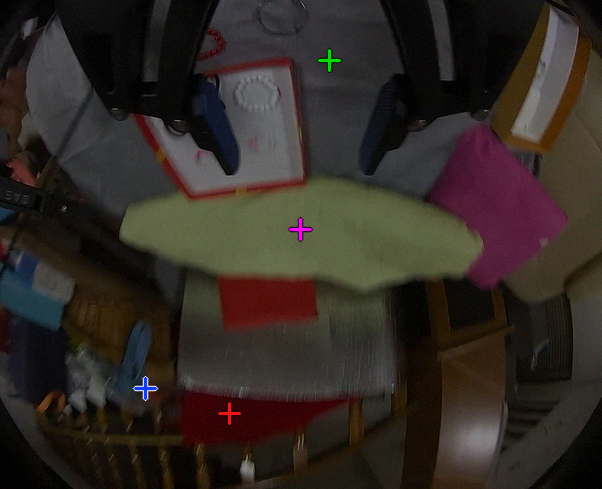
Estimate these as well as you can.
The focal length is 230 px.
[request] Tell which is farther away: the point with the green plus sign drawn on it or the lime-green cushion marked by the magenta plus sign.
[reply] I'd go with the lime-green cushion marked by the magenta plus sign.
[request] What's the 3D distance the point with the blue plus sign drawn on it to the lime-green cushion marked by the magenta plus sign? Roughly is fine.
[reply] approx 77 centimeters
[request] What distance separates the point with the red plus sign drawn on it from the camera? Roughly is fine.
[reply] It's 73 centimeters away.
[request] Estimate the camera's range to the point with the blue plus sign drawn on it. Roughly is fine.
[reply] 52 centimeters, roughly.
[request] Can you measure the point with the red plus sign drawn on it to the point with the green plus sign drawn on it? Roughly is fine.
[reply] approx 118 centimeters
